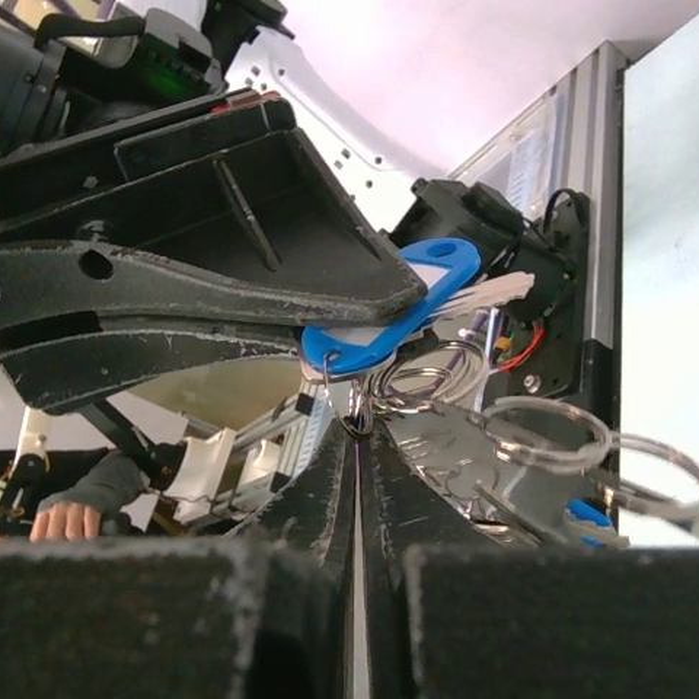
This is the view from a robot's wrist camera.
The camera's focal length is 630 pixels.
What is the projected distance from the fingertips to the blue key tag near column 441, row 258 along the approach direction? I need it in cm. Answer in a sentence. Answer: The gripper's remaining advance to be level with the blue key tag near column 441, row 258 is 2.3 cm.
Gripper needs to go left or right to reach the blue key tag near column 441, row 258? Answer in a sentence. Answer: With respect to the fingers, the blue key tag near column 441, row 258 is located on the right.
